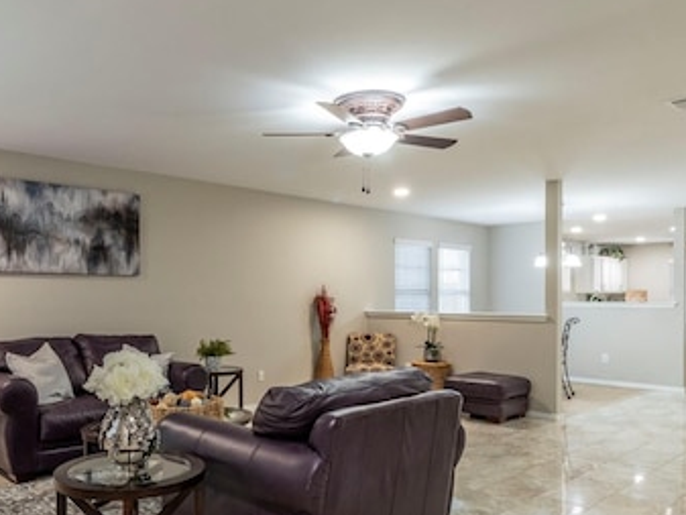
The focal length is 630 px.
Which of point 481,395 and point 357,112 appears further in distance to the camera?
point 481,395

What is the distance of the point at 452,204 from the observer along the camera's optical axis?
8.81m

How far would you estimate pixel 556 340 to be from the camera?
6.90m

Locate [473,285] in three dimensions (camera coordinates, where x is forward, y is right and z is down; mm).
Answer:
(11084, 2170, 523)

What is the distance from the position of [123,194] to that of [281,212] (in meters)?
2.22

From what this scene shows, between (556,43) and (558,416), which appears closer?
(556,43)

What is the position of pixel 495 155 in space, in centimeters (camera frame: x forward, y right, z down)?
(586, 131, -88)

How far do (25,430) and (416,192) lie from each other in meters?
5.24

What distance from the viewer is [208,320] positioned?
259 inches

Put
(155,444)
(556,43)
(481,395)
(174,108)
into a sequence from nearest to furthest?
1. (155,444)
2. (556,43)
3. (174,108)
4. (481,395)

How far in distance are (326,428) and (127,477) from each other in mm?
756

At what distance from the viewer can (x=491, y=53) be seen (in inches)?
135

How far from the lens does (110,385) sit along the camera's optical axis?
220 cm

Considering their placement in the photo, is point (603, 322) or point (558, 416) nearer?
point (558, 416)

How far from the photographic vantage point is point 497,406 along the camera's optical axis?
6.45m

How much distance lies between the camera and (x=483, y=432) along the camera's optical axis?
606cm

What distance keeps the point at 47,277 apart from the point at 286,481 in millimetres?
3859

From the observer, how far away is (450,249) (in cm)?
1061

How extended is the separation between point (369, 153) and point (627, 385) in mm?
6817

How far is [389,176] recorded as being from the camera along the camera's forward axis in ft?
22.2

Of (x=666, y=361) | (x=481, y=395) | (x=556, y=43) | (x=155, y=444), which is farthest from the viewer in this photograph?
(x=666, y=361)

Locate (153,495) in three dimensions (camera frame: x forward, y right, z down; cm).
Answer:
(207, -67, 84)

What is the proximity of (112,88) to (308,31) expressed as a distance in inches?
53.9
